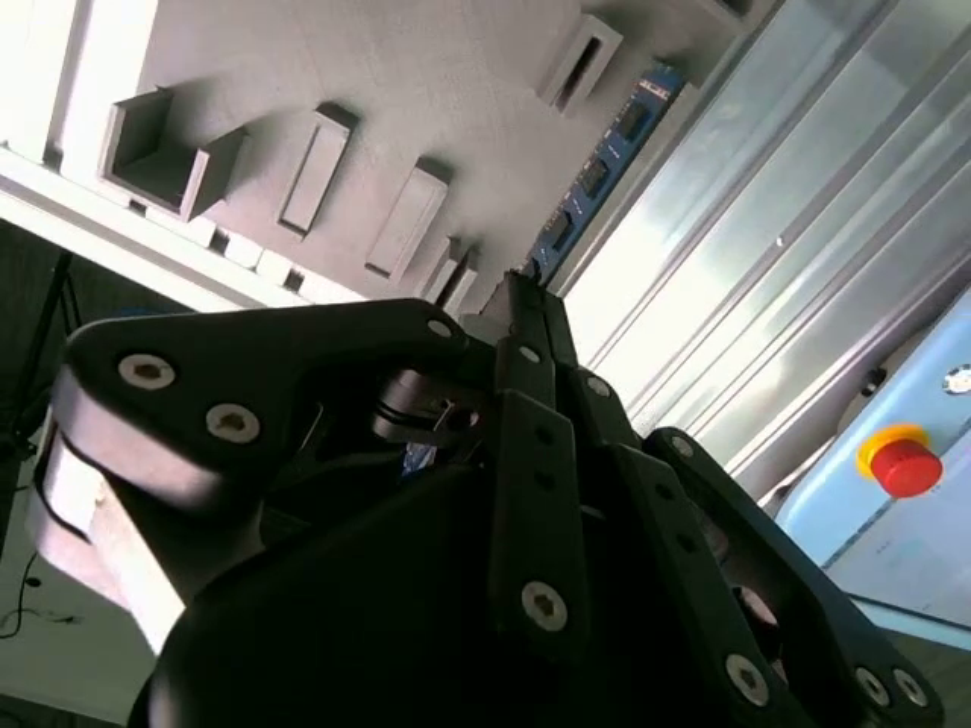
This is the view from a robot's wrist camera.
Measure the red stop button located at x=905, y=466 to the grey holder block located at x=176, y=178, straight line. Report lengths in cm.
Answer: approximately 36.5 cm
How wide does the hand have to open to take the grey fixture block located at x=336, y=122 (cm)?
Answer: approximately 1.5 cm
Work out which of the grey fixture block located at x=336, y=122 and the red stop button located at x=905, y=466 is closer to the camera.
Answer: the grey fixture block
Depth estimate for the grey holder block located at x=176, y=178, please. Report lengths in cm.
Answer: approximately 25.7 cm
Looking at the red stop button located at x=905, y=466, how wide is it (cm)?
Answer: approximately 3.0 cm
What is the true length of the grey fixture block located at x=336, y=122, not its size in pixels (cm)?
Answer: approximately 5.8 cm
